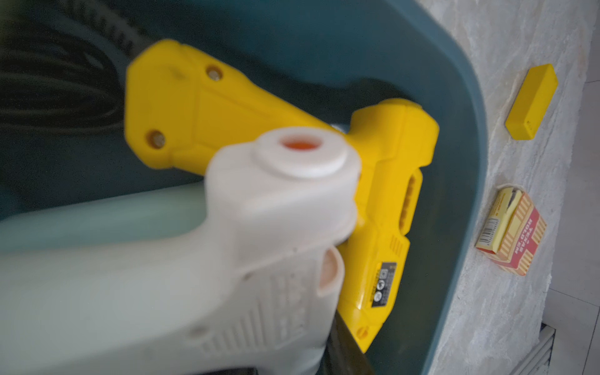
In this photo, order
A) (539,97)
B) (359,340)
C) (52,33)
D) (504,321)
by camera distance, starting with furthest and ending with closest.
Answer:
(504,321), (539,97), (359,340), (52,33)

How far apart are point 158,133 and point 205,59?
0.026 metres

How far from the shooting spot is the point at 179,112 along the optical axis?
0.064 m

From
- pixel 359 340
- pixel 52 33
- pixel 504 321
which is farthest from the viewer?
pixel 504 321

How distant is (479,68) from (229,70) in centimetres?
20.6

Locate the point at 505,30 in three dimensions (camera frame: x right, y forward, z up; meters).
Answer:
(0.176, 0.173, 0.128)

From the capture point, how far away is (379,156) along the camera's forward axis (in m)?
0.088

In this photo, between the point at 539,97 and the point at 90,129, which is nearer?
the point at 90,129

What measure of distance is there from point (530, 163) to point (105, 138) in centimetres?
37.9

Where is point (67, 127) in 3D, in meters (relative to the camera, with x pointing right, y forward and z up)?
(-0.078, 0.072, 0.023)

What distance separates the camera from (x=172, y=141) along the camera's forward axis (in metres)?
0.065

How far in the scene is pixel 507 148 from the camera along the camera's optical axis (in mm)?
210

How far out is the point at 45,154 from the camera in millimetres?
75

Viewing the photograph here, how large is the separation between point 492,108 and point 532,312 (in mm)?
373

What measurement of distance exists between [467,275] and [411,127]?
22.4 cm

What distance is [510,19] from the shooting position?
0.172m

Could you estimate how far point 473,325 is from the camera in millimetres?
258

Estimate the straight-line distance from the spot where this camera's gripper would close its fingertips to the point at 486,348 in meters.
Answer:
0.368

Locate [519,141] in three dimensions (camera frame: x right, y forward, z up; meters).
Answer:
(0.237, 0.218, 0.054)

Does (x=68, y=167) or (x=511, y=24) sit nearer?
(x=68, y=167)

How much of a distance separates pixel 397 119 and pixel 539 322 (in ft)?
1.795

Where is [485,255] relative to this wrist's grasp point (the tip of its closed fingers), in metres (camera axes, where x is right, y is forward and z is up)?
(0.217, 0.139, -0.010)

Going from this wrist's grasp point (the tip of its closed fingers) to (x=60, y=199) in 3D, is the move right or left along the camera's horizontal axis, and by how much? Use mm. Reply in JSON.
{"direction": "left", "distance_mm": 87}

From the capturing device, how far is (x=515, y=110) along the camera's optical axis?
0.198 metres

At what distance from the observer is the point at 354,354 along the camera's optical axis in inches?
2.51

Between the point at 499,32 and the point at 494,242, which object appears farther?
the point at 494,242

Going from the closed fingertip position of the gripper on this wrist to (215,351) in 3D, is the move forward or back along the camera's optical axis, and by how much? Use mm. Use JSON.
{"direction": "back", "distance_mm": 42}
